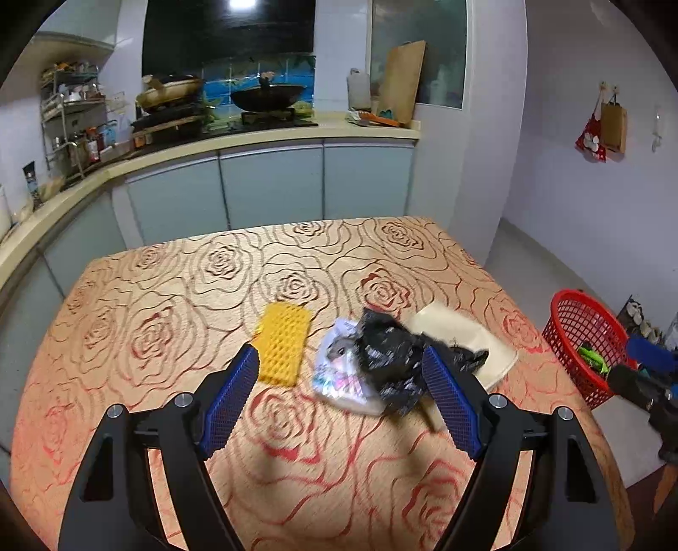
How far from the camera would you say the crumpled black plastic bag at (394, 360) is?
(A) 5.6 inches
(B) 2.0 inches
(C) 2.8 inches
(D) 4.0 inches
A
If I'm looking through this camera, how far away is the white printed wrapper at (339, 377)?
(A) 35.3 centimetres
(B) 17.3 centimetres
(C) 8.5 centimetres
B
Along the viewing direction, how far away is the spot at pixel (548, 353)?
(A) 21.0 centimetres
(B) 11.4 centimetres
A
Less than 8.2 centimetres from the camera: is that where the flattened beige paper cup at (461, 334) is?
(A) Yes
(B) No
B
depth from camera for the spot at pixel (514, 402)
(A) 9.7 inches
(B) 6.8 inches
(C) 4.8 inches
B
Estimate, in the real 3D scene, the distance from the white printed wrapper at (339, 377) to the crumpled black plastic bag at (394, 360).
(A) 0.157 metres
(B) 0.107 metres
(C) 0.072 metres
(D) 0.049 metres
D
